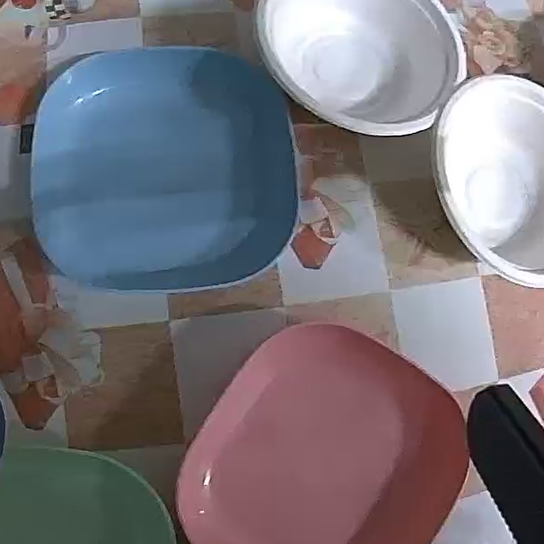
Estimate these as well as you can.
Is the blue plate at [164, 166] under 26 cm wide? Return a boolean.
True
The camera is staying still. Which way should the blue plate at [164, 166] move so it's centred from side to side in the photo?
Right.
